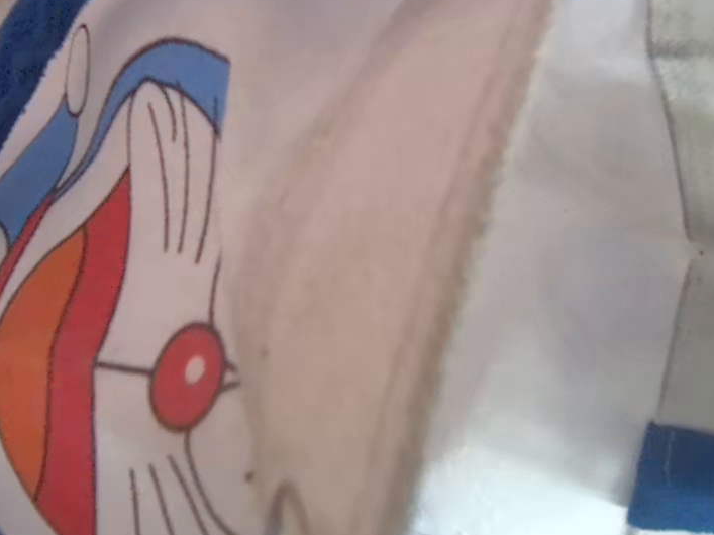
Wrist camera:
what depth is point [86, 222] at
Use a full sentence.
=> Measured from the camera, point [86, 222] is 14.9 cm away.
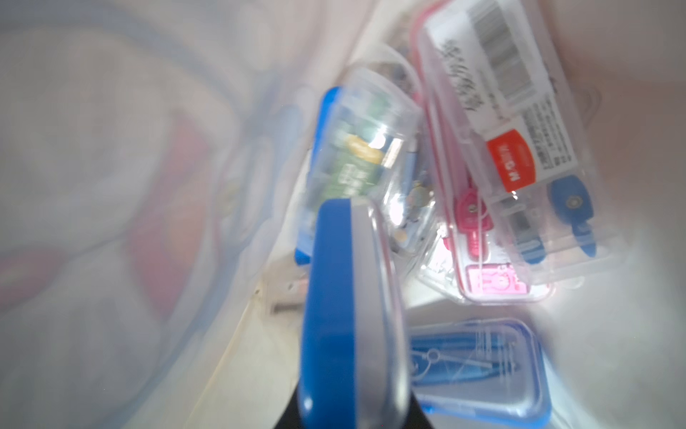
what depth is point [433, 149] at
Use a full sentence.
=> Measured from the camera, point [433, 149] is 14.4 cm away.
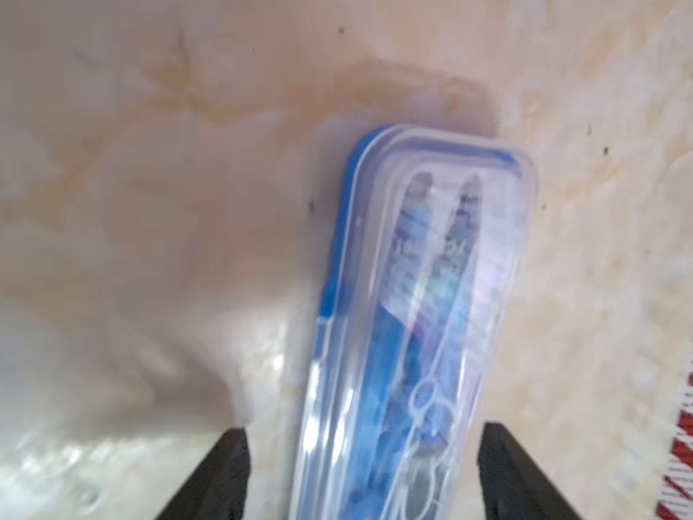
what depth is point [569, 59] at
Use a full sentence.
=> Measured from the camera, point [569, 59] is 11.3 cm away.
